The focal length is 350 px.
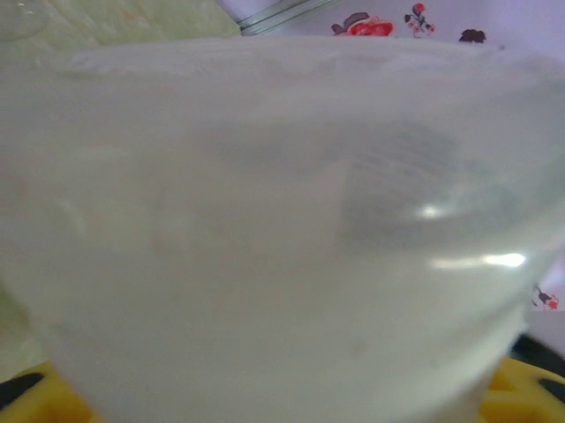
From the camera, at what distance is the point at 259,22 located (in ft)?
2.30

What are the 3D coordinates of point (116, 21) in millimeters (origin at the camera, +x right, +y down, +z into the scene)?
(-169, -193, 349)

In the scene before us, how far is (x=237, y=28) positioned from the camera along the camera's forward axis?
0.66m

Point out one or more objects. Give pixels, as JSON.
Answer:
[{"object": "bottle", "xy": [266, 247]}]

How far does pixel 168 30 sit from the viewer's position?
0.44 metres

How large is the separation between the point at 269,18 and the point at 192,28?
0.832 feet

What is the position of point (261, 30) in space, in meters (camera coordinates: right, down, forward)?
(-0.043, -0.373, 0.711)

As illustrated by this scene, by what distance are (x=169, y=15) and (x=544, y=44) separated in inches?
22.94

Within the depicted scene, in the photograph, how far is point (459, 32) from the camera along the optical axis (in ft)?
1.96

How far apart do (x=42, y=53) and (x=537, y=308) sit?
0.74 meters

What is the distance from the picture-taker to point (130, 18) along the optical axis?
1.218ft

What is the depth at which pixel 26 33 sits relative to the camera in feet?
0.84

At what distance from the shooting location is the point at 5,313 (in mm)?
205

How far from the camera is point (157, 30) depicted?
1.363 feet
